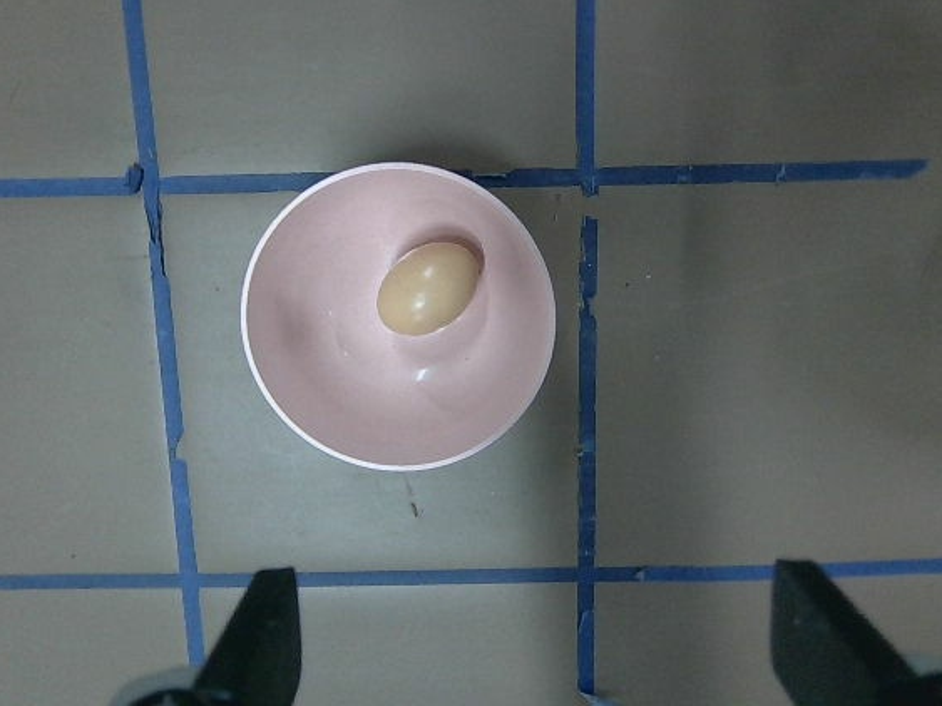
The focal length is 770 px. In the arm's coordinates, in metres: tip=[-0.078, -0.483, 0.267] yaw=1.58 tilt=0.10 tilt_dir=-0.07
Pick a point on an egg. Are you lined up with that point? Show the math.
Egg: pixel (429, 286)
Going straight down, the gripper lands at: (496, 314)
Gap right in the image ≈ -0.036 m
Gap up in the image ≈ 0.019 m
Image right, in the arm's axes = (cos(yaw), sin(yaw)) = (cos(1.58), sin(1.58)) = (-0.009, 1.000)
Image up, in the arm's axes = (-sin(yaw), cos(yaw)) = (-1.000, -0.009)
Move = gap right · image right + gap up · image up = -0.036 · (-0.009, 1.000) + 0.019 · (-1.000, -0.009) = (-0.019, -0.036) m
New position = tip + move = (-0.078, -0.483) + (-0.019, -0.036) = (-0.097, -0.519) m
Distance to move = √((-0.019)² + (-0.036)²) = 0.041 m
Lined up (within 0.02 m)? 0.041 ≥ 0.02, so no
